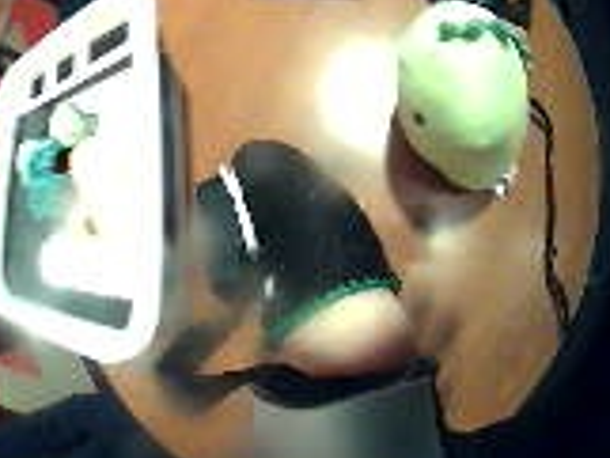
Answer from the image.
I need to know: is the surface at (43, 316) over 10 centimeters from the camera? Answer yes or no.
Answer: Yes.
Camera-to-surface at (54, 369) range?
Answer: Its depth is about 110.5 centimeters.
Estimate the distance from the camera to the surface at (13, 274).
Answer: Around 27.2 centimeters.
Depth ordering question: the surface at (24, 372) in front of the surface at (13, 39) relative to the camera? Answer yes or no.
Answer: Yes.
Out of the surface at (183, 172) and the surface at (54, 414), which one is the farther away?
Answer: I'd go with the surface at (54, 414).
Please give distance of the surface at (24, 372) from the surface at (43, 316).
Answer: 134.7 centimeters or so.
